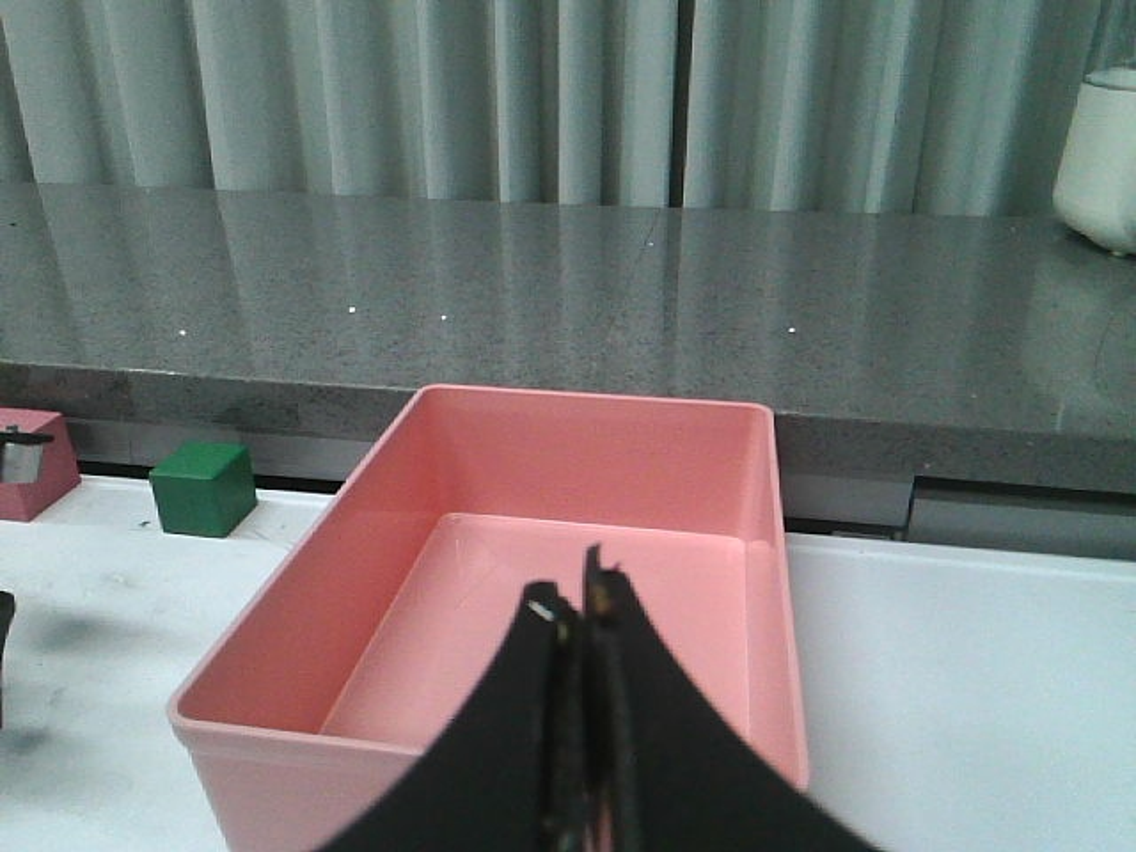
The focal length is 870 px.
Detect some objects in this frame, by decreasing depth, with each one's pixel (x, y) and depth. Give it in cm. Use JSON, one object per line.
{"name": "red block", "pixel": [57, 476], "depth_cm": 67.1}
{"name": "green block", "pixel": [203, 489], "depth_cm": 60.6}
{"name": "pink plastic bin", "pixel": [371, 634], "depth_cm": 51.3}

